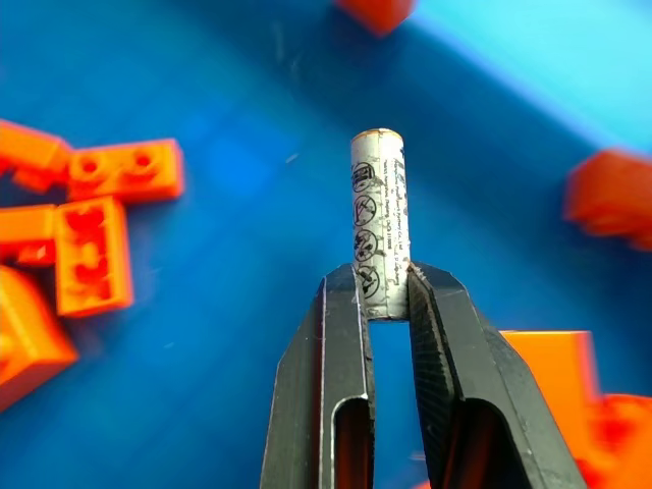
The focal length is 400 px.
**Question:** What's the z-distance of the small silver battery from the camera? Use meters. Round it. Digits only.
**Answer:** 0.10

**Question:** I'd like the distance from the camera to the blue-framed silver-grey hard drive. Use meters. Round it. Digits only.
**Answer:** Not visible.

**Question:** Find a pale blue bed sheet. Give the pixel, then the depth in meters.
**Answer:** Can't see any pale blue bed sheet.

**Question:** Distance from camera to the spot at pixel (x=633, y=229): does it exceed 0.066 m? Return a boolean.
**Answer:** True

